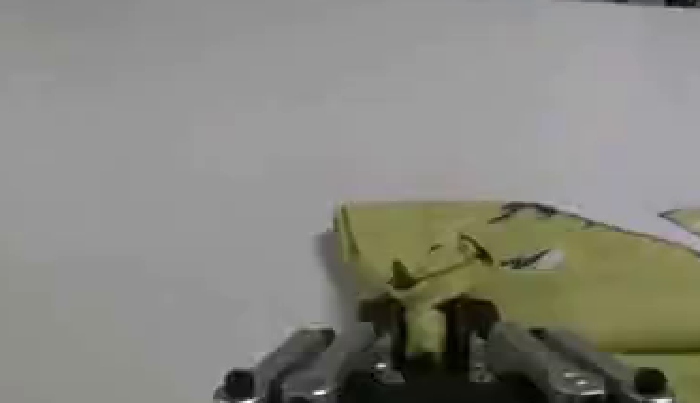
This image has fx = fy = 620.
Operator: Given the spot at (x=379, y=16) and the spot at (x=95, y=196), return the one farther from the camera.
Robot: the spot at (x=379, y=16)
Operator: Distance of the spot at (x=493, y=219) from the lens in cm?
Robot: around 26.8 centimeters
Operator: is the spot at (x=149, y=287) further away than 59 centimeters from cam
Return a boolean.
Robot: false
Operator: I'm wondering how far the spot at (x=379, y=16) is from the spot at (x=19, y=251). Answer in cm.
Robot: around 33.8 centimeters
Operator: When you look at this photo, can you tell me which of the two, the spot at (x=373, y=59) or the spot at (x=19, y=251), is positioned farther away from the camera that took it?
Robot: the spot at (x=373, y=59)
